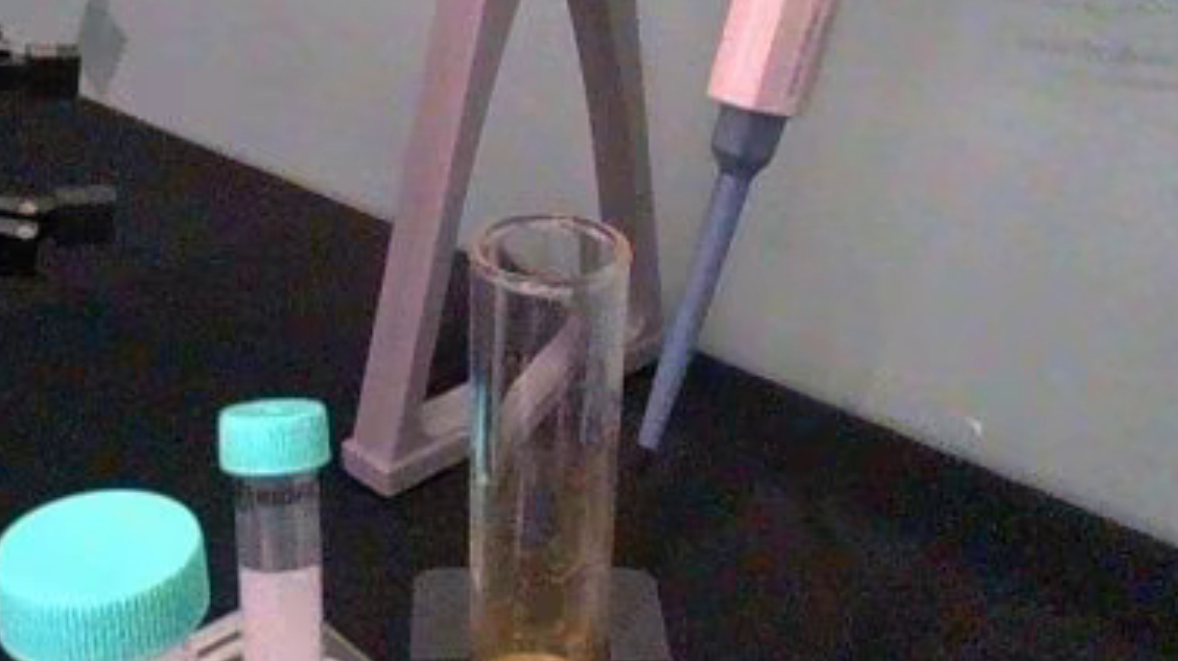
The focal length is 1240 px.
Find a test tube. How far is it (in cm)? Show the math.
Position in the image: (531, 458)
Opposite edges: (471, 535), (612, 535)
Span in the image = 612 − 471 = 141 px
Actual span ≈ 1.5 cm
Depth = focal length × actual span ÷ span in the image = 1240 × 1.5 ÷ 141 = 13.2 cm
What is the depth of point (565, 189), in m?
0.589
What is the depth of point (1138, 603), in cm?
38.8
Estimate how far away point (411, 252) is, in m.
0.421
